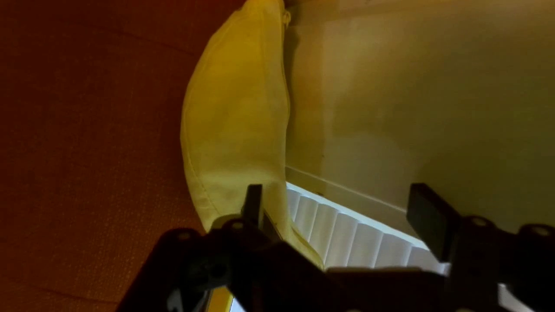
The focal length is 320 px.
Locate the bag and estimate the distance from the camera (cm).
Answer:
(236,113), 19.5 cm

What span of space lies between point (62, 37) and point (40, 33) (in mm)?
15

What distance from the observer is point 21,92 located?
224 mm

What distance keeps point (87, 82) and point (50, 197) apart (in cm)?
8.7

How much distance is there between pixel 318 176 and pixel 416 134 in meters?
0.09

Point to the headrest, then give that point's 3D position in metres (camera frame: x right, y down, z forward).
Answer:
(96, 130), at (-0.128, -0.019, 0.221)

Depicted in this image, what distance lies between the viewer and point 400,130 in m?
0.17

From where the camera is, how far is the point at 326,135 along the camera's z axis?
22.2cm

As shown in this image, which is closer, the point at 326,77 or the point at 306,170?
the point at 326,77

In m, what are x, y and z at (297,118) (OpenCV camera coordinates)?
(0.013, -0.030, 0.242)

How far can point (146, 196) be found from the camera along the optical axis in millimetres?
226

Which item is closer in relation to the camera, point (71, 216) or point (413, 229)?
point (413, 229)

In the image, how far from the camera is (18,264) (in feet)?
0.77

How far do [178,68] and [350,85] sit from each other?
0.12m

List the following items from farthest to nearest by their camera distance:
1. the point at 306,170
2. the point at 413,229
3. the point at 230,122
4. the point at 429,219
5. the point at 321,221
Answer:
the point at 321,221, the point at 306,170, the point at 230,122, the point at 413,229, the point at 429,219

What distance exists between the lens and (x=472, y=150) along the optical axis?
0.473 ft

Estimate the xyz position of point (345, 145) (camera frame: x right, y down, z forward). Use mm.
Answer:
(43, -8, 209)

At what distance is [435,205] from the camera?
0.452ft

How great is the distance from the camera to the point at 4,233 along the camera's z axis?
236mm
